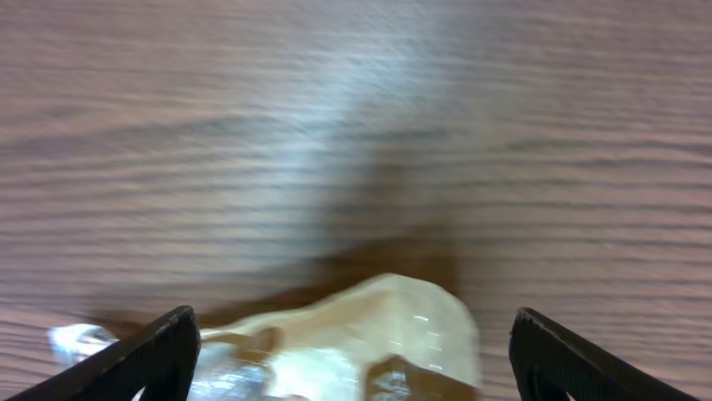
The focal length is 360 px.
Operator: Now find how far the spot at (633, 25) is from the spot at (696, 136). (in centimetres)
Robot: roughly 6.5 cm
Operator: Let me know the depth of the spot at (256, 241). (in centimetres)
Robot: Close to 20.0 cm.
Operator: What depth would a depth sensor at the camera report for the spot at (201, 39) in centimetres?
Robot: The spot at (201, 39) sits about 18.2 cm away.
Operator: For this image, determine the depth of the spot at (490, 98). (in centimetres)
Robot: Maybe 18.1 cm.
Operator: From the camera's point of view, is the spot at (66, 146) more than 37 cm away? True or false?
Robot: false
